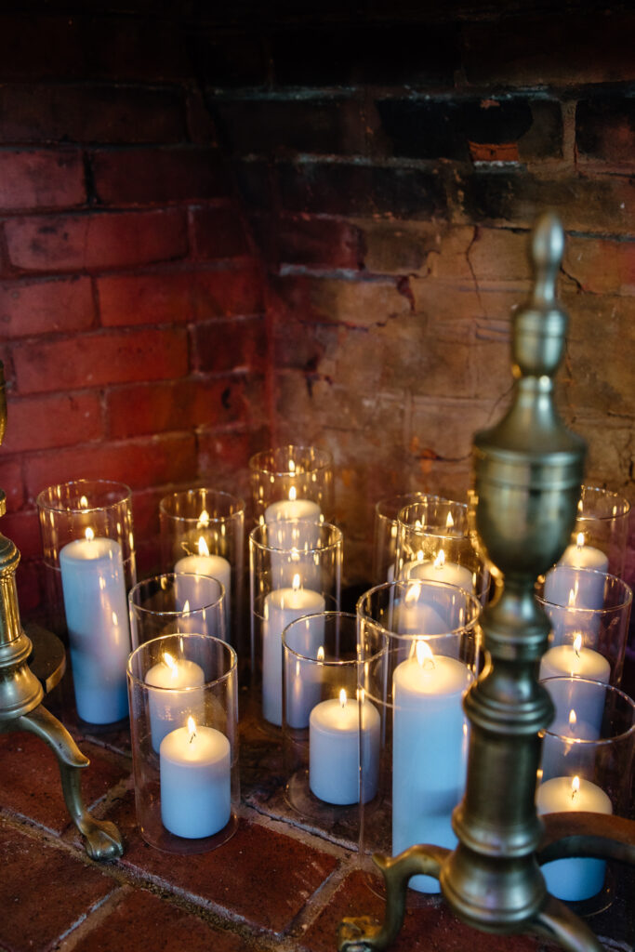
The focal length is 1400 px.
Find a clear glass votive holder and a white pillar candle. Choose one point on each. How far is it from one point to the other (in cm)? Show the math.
Clear glass votive holder: at (417, 714), depth ≈ 118.1 cm
White pillar candle: at (427, 752), depth ≈ 118.8 cm
Gap across the image ≈ 3.5 cm
Depth gap = 118.8 - 118.1 = 0.7 cm
Total distance = √(gap across the image² + depth gap²) = √(3.5² + 0.7²) = 3.6 cm
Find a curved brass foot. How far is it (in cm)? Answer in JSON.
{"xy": [72, 786], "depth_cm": 130.3}
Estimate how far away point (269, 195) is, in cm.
168.2
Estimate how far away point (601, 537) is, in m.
1.499
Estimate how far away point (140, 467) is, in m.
1.721
